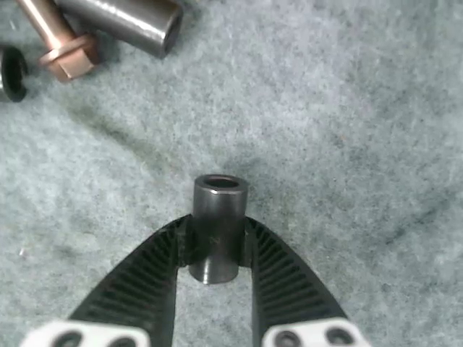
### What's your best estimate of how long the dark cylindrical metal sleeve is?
3.9 centimeters.

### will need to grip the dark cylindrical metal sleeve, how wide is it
1.7 centimeters.

